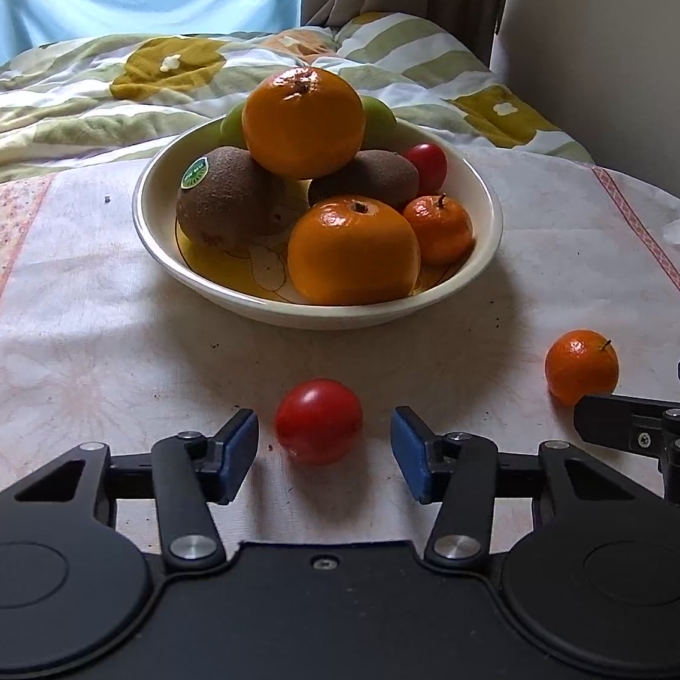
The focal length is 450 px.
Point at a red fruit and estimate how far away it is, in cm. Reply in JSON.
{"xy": [320, 416], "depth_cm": 14.3}
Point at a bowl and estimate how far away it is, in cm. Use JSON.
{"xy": [157, 187], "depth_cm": 23.3}
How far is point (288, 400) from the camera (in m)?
0.151
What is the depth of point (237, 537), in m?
0.146
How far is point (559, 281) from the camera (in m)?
0.246
